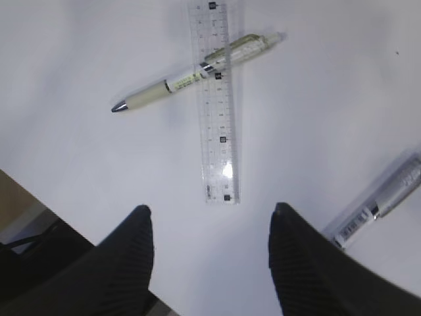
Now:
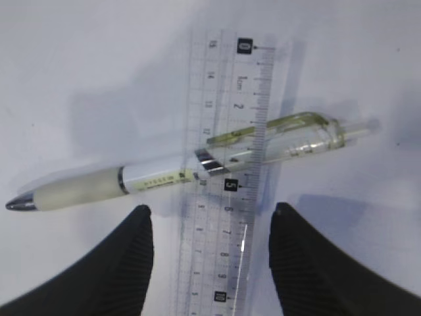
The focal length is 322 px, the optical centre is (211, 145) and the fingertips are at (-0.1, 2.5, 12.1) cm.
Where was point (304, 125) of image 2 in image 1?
[249, 40]
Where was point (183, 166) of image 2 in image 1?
[194, 71]
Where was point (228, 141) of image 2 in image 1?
[213, 55]
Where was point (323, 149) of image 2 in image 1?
[259, 51]
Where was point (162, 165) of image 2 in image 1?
[184, 72]
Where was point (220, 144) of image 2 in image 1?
[210, 58]
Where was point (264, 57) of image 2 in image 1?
[221, 9]
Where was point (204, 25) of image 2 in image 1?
out of view
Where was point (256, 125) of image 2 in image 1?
[224, 43]
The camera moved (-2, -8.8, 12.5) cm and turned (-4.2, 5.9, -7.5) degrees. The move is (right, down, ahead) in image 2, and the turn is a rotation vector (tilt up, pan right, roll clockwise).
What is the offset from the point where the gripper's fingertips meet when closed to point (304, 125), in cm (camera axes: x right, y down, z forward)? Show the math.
Same point in image 1: (249, 40)
Lens distortion: small
Without the rotation = (249, 40) rotated by (4.2, -5.9, 7.5) degrees = (231, 18)
Parallax in y = 18 - 125 = -107 px
Pixels from centre = 18 - 145 = -127 px
Depth = (focal length × move down - pixels from centre × move ahead) / parallax = (322 × (-8.8) - (-127) × 12.5) / (-107) = (-2833.6 - (-1587.5)) / (-107) = -1246.1 / (-107) = 11.6 cm
Right of the camera = (x - centre x) × depth / focal length = (304 - 211) × 11.6 / 322 = 3.4 cm
Down from the camera = (y - centre y) × depth / focal length = (125 - 145) × 11.6 / 322 = -0.7 cm
From the fingertips = (right, down, depth) - fingertips = (3.4, -0.7, 11.6) - (-0.1, 2.5, 12.1) = (3.5, -3.2, -0.5) cm
Between the fingers? no
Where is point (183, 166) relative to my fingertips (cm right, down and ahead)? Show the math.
Same point in image 1: (194, 71)
Lens distortion: small
Without the rotation = (194, 71) rotated by (4.2, -5.9, 7.5) degrees = (172, 41)
Parallax in y = 41 - 166 = -125 px
Pixels from centre = 41 - 145 = -104 px
Depth = (focal length × move down - pixels from centre × move ahead) / parallax = (322 × (-8.8) - (-104) × 12.5) / (-125) = (-2833.6 - (-1300)) / (-125) = -1533.6 / (-125) = 12.3 cm
Right of the camera = (x - centre x) × depth / focal length = (183 - 211) × 12.3 / 322 = -1.1 cm
Down from the camera = (y - centre y) × depth / focal length = (166 - 145) × 12.3 / 322 = 0.8 cm
From the fingertips = (right, down, depth) - fingertips = (-1.1, 0.8, 12.3) - (-0.1, 2.5, 12.1) = (-1.0, -1.7, 0.2) cm
Between the fingers? maybe
